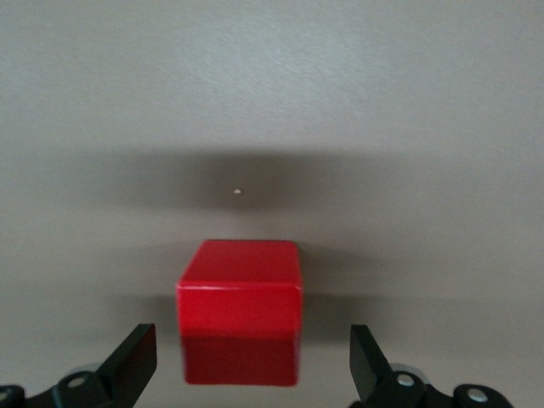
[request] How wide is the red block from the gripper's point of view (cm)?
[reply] ~4.8 centimeters
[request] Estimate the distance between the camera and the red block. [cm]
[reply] ~12.8 centimeters
